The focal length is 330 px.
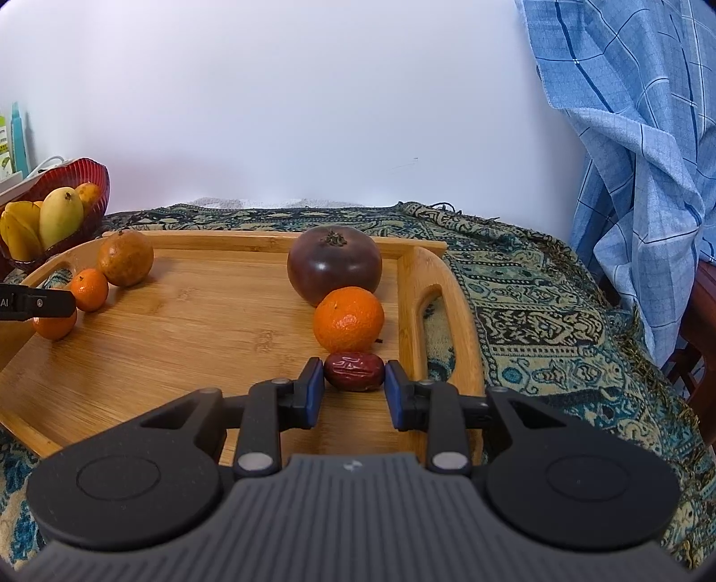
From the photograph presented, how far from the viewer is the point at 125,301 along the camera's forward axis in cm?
22.9

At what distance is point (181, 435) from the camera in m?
0.060

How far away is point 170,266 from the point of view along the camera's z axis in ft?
0.905

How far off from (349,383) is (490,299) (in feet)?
0.524

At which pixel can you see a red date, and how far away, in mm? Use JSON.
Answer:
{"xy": [355, 370], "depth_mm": 152}

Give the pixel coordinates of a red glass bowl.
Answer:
(92, 173)

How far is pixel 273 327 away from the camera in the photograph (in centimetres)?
21.0

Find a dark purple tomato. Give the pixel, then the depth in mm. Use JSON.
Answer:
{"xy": [334, 264], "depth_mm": 208}

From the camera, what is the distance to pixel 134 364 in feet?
0.569

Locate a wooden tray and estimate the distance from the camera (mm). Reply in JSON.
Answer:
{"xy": [188, 323], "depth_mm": 210}

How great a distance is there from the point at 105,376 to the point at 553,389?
28.2cm

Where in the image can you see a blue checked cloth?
(636, 148)

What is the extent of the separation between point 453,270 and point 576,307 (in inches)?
4.84

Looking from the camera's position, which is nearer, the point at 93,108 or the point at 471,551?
the point at 471,551

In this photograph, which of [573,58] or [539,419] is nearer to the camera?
[539,419]

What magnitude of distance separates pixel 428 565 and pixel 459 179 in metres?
0.539

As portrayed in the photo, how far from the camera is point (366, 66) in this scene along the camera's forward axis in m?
0.422

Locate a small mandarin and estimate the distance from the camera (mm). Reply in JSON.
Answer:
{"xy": [91, 289], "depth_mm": 202}

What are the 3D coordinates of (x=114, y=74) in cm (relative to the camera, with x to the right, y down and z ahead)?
(-45.3, -39.8, 41.4)

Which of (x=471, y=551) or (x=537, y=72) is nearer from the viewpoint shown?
(x=471, y=551)

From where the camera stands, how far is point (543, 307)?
0.254 meters

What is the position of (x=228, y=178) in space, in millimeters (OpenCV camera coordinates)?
(-213, -182, 522)

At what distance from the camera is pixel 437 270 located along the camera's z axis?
0.728ft
